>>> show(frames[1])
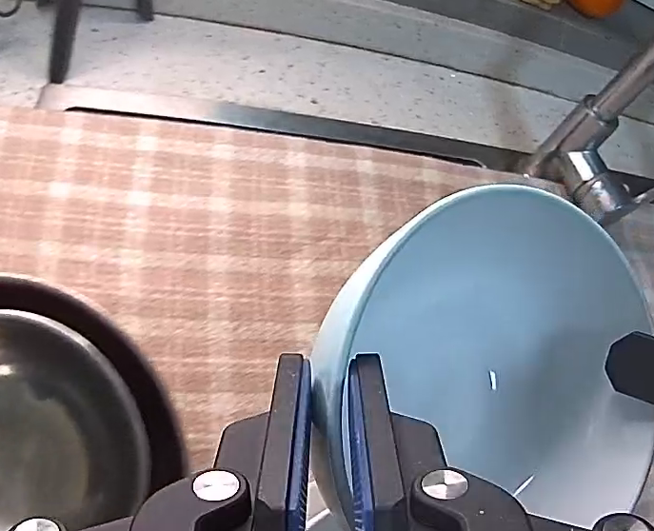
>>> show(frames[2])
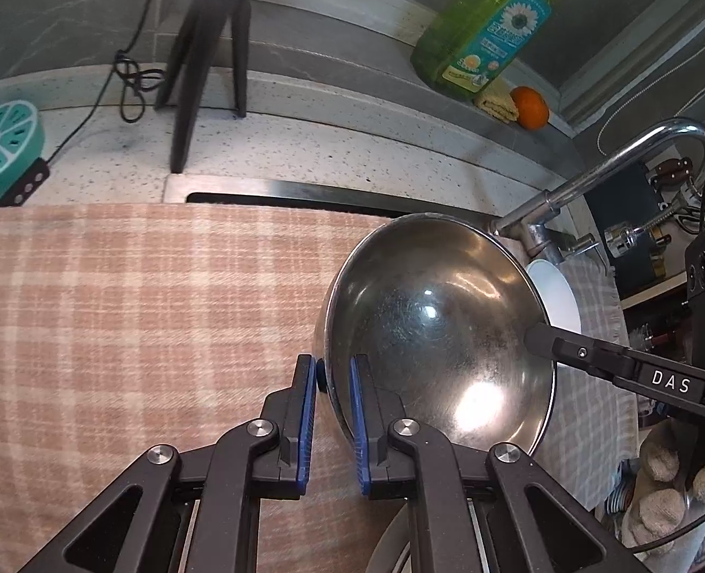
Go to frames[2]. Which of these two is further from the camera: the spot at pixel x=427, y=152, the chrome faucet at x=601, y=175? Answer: Comparing how far the spot at pixel x=427, y=152 and the chrome faucet at x=601, y=175 are from the camera, the farther is the spot at pixel x=427, y=152.
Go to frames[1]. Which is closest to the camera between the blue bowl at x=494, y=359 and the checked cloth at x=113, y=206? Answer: Of the blue bowl at x=494, y=359 and the checked cloth at x=113, y=206, the shallower in depth is the blue bowl.
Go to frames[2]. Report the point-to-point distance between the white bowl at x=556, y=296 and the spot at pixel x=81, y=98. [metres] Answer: Between the white bowl at x=556, y=296 and the spot at pixel x=81, y=98, the distance is 0.551 metres.
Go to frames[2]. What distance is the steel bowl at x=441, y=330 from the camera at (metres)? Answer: The camera is separated from the steel bowl at x=441, y=330 by 0.179 metres.
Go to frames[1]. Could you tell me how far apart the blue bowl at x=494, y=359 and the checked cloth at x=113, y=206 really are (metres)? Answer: The distance of the blue bowl at x=494, y=359 from the checked cloth at x=113, y=206 is about 0.233 metres.
